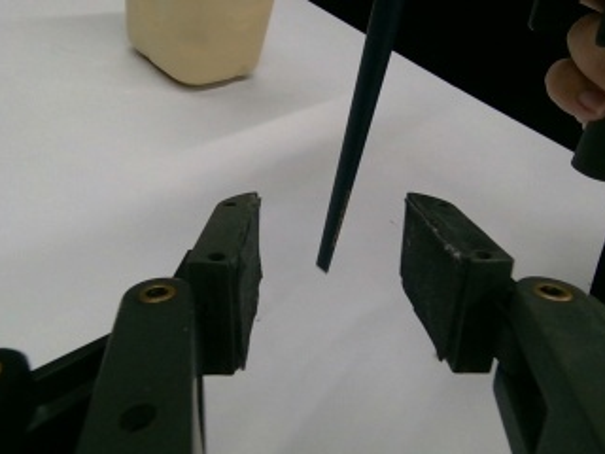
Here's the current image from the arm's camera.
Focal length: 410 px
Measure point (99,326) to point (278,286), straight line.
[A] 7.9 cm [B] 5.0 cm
[A] 7.9 cm
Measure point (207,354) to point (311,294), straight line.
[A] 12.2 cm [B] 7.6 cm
[A] 12.2 cm
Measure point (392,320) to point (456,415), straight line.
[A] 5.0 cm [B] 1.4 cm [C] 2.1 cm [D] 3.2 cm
[A] 5.0 cm
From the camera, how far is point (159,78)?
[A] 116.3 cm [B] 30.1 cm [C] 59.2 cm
[B] 30.1 cm
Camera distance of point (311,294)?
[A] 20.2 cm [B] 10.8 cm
[A] 20.2 cm
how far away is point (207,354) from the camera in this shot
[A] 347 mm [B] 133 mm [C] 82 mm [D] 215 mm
[C] 82 mm
